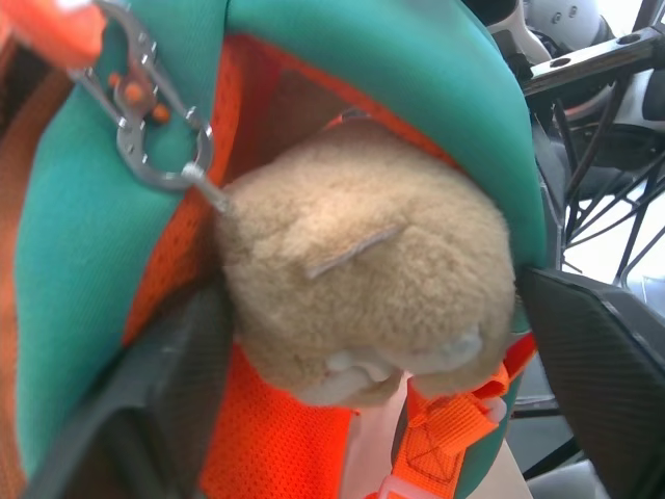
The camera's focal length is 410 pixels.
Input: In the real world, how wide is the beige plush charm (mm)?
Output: 55 millimetres.
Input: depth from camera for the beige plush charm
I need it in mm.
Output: 71 millimetres.
